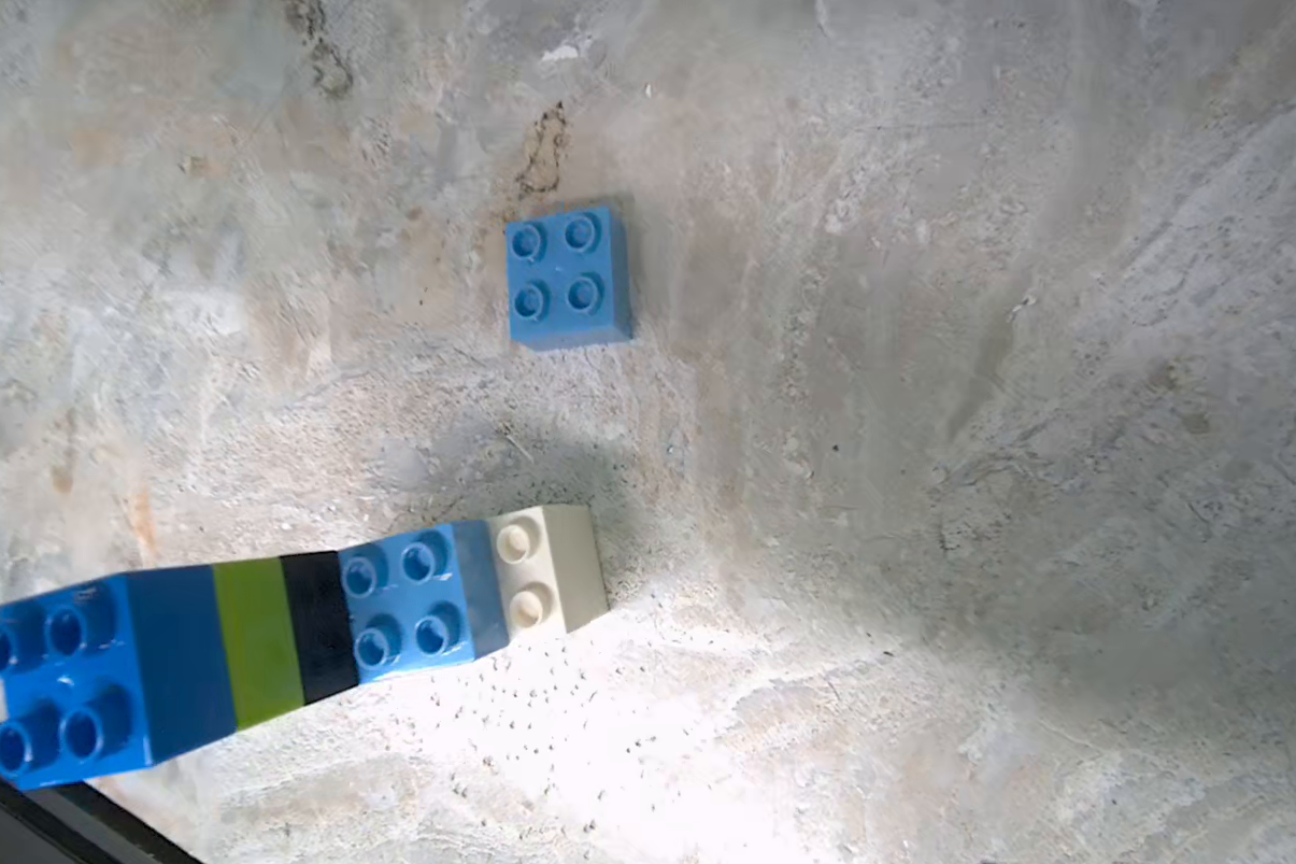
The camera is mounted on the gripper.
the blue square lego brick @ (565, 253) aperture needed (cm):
3.4
